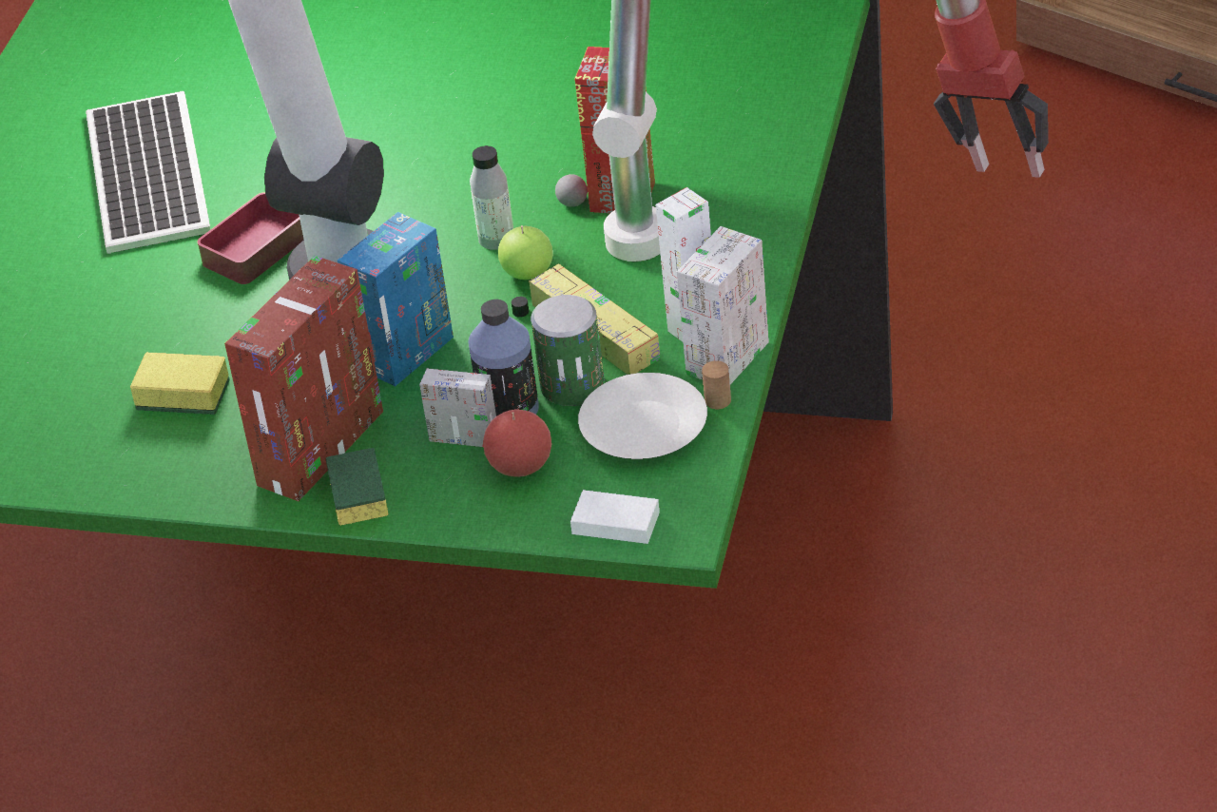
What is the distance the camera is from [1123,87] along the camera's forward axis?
504.5 centimetres

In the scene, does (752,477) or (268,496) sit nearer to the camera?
(268,496)

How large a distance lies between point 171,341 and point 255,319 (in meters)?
0.35

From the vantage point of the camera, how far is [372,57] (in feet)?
12.91

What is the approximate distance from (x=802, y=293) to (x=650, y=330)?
0.96 m

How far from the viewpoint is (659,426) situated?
333.0cm

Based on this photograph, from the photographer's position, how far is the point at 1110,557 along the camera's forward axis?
4207 millimetres

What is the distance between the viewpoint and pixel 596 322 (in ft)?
10.92

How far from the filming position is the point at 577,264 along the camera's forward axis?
3567 millimetres

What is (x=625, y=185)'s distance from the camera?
350.3cm

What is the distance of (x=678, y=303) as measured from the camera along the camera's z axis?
11.170ft

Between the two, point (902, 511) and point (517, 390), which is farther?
point (902, 511)

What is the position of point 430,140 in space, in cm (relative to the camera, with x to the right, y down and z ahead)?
(-22.7, -33.9, 378.4)

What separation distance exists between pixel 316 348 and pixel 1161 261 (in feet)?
6.19

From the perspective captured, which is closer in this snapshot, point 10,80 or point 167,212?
point 167,212

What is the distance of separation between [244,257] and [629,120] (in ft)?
1.75

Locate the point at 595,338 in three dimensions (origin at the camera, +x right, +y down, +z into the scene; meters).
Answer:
(-0.014, -0.076, 3.332)
